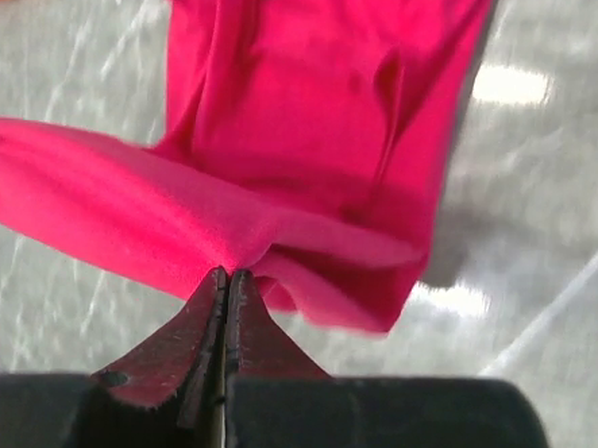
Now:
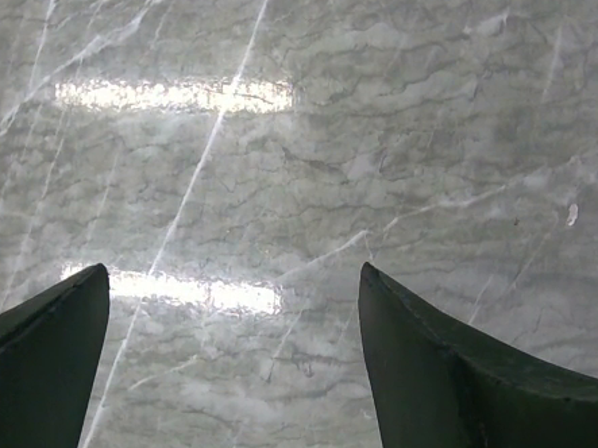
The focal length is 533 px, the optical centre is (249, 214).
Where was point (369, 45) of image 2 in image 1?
out of view
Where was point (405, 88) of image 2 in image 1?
out of view
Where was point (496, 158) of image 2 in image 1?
out of view
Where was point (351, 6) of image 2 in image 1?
out of view
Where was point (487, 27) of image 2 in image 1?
out of view
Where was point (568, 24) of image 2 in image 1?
out of view
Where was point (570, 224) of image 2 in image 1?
out of view
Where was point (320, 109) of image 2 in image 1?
out of view
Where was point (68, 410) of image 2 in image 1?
on the gripper
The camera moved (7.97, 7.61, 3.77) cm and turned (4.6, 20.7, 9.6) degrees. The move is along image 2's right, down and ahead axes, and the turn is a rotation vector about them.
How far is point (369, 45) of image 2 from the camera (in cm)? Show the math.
Same point in image 1: out of view, so can't triangulate
Depth ≈ 22.8 cm
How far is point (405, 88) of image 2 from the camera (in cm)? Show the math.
Same point in image 1: out of view, so can't triangulate
Depth ≈ 22.7 cm
